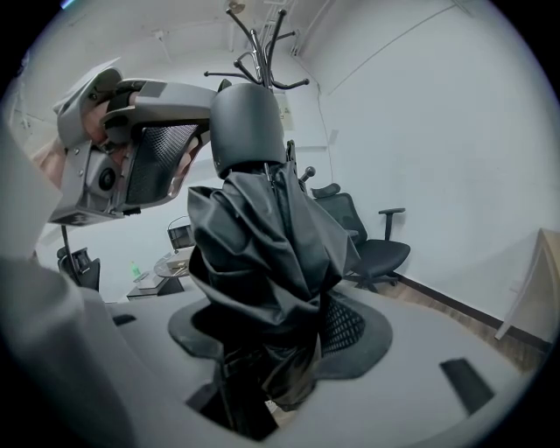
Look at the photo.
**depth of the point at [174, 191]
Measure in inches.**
4.2 in.

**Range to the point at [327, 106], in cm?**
121.6 cm.

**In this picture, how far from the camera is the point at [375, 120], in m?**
0.832 m.

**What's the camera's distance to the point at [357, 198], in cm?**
128.4 cm.

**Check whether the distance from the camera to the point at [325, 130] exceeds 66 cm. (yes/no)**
Yes.

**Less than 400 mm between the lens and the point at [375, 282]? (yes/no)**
No.

